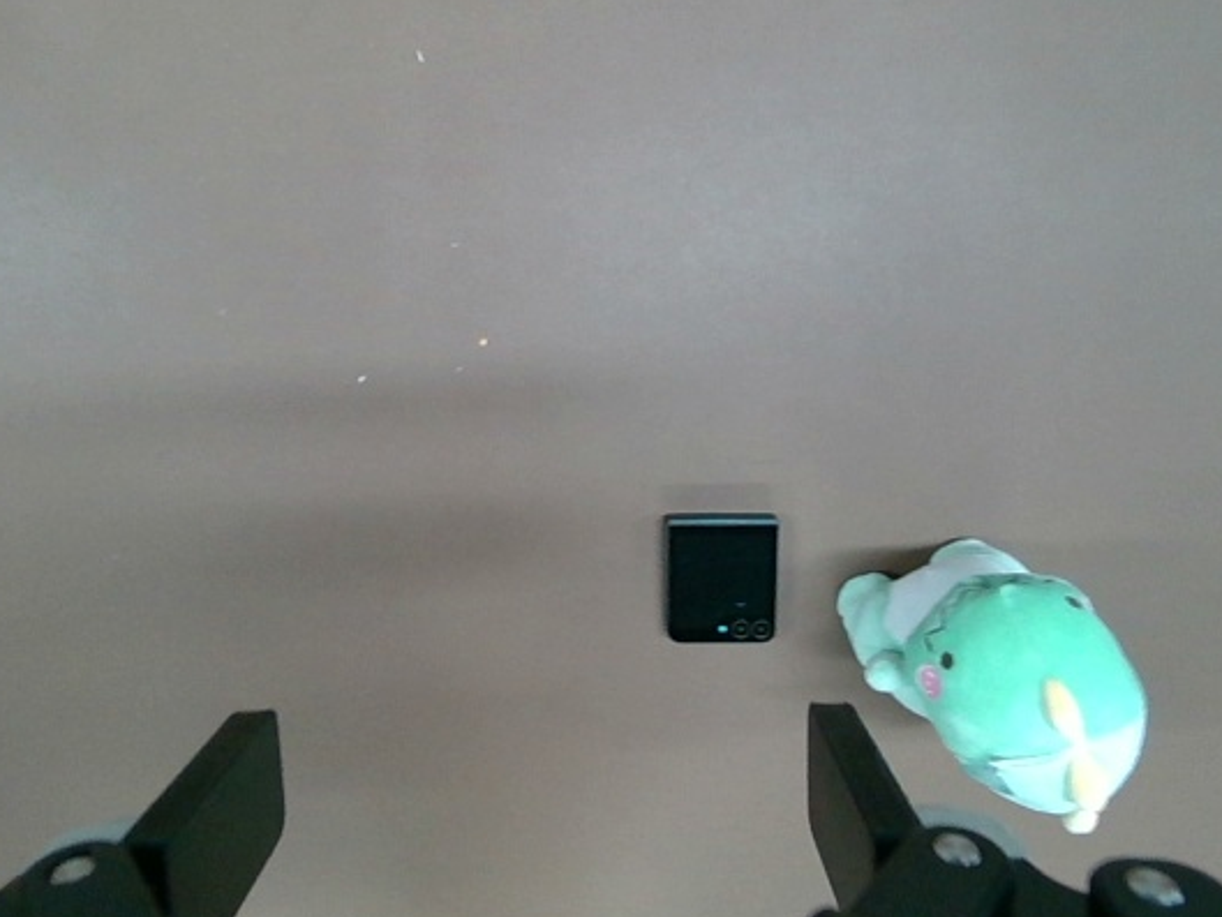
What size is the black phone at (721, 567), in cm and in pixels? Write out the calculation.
Real size ≈ 8.3 cm
Endpoints: (721, 513), (721, 640)
Apparent size = 640 − 513 = 127 px
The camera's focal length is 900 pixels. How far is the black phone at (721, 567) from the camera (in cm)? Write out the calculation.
Distance = focal length × real size ÷ apparent size = 900 × 8.3 ÷ 127 = 58.8 cm
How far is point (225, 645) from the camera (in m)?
0.60
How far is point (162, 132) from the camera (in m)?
0.56
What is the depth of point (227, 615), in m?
0.59
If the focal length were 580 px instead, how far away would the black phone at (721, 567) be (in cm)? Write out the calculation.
Distance = focal length × real size ÷ apparent size = 580 × 8.3 ÷ 127 = 37.9 cm
